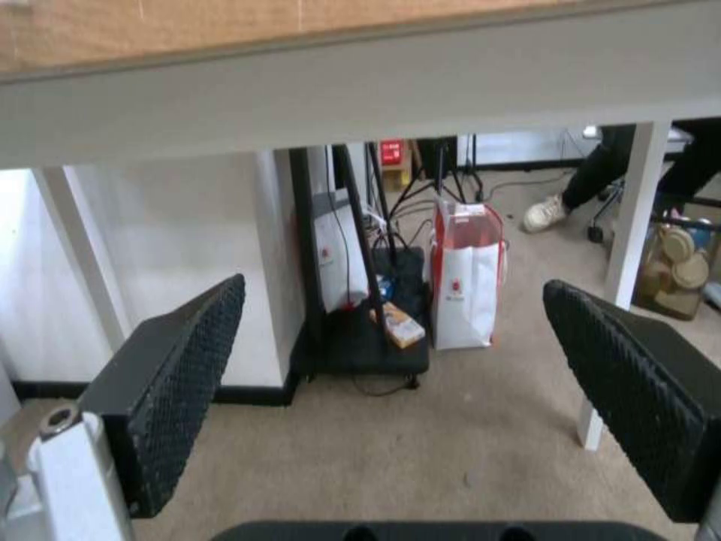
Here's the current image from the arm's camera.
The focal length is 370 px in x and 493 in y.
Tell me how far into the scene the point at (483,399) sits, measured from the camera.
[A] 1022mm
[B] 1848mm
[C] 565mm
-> A
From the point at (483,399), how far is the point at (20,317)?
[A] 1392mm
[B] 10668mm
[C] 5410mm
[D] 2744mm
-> A
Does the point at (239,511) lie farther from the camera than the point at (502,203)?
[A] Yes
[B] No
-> B
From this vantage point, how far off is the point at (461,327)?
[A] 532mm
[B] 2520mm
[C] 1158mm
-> C
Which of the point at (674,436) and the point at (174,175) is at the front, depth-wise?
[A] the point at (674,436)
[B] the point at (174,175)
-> A
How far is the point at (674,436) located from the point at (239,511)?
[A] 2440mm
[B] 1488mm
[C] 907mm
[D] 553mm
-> C
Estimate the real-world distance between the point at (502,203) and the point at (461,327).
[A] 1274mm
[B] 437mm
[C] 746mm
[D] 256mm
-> A
